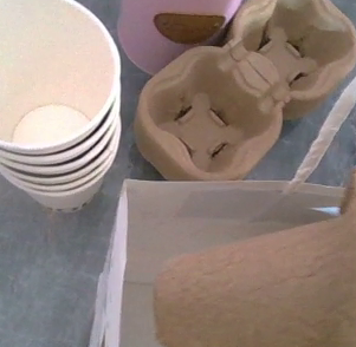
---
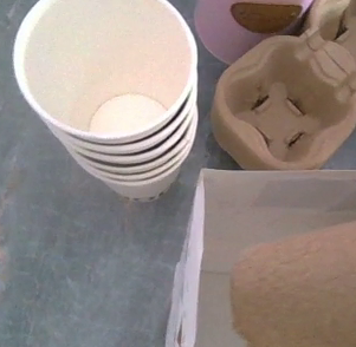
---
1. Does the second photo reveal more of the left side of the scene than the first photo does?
yes
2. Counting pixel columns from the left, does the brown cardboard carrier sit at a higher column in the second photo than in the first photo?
yes
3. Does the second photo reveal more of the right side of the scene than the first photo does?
no
